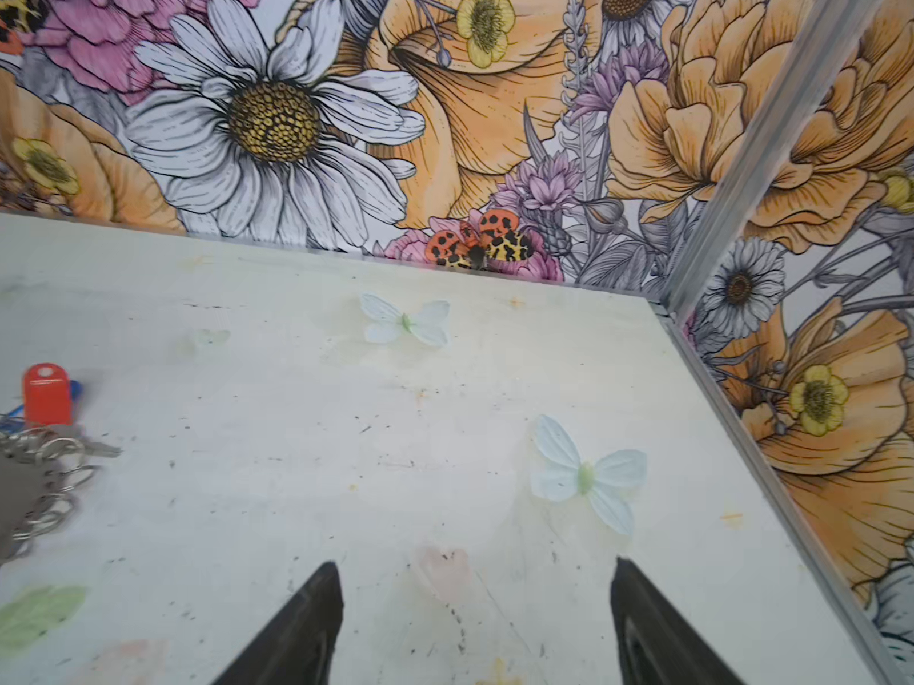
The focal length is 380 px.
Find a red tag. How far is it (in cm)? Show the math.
Pixel: (47, 393)
Edges: (46, 363), (48, 424)
Size in pixels = sqrt((48 - 46)^2 + (424 - 363)^2) = 61 px
Actual size ≈ 4.2 cm
Depth = focal length * actual size / size in pixels = 380 * 4.2 / 61 = 26.2 cm
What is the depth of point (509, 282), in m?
0.524
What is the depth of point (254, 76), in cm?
41.4
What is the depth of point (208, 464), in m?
0.279
